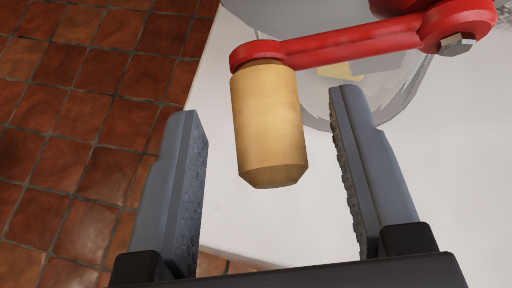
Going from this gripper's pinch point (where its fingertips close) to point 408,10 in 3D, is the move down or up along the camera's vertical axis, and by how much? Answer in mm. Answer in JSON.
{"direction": "up", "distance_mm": 31}

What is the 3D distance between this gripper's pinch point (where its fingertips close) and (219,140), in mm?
247

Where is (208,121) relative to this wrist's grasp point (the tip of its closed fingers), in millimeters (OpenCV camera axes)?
(-51, -13, 253)

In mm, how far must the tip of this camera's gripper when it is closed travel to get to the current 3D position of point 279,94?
17

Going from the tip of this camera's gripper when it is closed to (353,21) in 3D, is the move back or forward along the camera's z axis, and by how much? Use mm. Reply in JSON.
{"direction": "forward", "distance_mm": 43}

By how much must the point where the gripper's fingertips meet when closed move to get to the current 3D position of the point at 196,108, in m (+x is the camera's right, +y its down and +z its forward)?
(-0.064, -0.027, 0.261)

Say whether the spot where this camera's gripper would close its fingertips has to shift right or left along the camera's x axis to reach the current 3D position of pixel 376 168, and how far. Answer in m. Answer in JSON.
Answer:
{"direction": "right", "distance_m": 0.027}

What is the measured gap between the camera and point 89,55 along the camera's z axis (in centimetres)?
154.8

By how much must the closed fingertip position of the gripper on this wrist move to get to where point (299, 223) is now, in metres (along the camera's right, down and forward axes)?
(0.035, 0.079, 0.203)

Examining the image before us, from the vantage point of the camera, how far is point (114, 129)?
1401mm

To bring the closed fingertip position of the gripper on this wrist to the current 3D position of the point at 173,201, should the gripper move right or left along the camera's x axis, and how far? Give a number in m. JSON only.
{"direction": "left", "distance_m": 0.025}

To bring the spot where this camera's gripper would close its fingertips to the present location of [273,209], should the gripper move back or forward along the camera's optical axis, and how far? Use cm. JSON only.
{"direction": "forward", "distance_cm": 21.1}

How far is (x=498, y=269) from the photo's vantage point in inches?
11.64

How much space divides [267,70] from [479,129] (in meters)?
0.295

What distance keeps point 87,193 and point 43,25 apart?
83.1cm

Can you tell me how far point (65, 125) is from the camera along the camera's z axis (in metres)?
1.442

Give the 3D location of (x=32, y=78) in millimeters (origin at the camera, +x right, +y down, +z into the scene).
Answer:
(-912, -267, 1551)

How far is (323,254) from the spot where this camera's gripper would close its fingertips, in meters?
0.223

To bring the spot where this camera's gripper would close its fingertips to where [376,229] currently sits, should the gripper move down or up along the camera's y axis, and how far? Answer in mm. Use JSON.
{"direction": "down", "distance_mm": 28}

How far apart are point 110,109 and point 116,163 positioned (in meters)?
0.225
